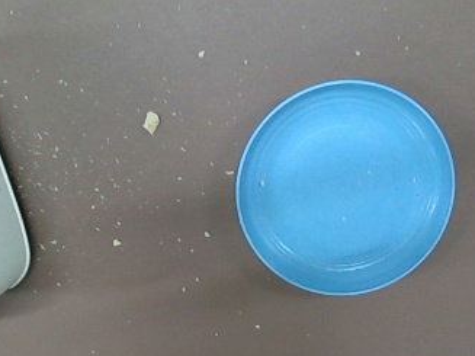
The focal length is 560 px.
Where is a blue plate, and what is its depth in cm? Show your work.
Pixel: (344, 175)
Opposite edges: (237, 187), (453, 187)
Size in the image = 453 - 237 = 216 px
True size ≈ 19.7 cm
Depth = focal length * true size / size in the image = 560 * 19.7 / 216 = 51.1 cm
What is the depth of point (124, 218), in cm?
54.1
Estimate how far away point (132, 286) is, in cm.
56.5
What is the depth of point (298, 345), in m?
0.587
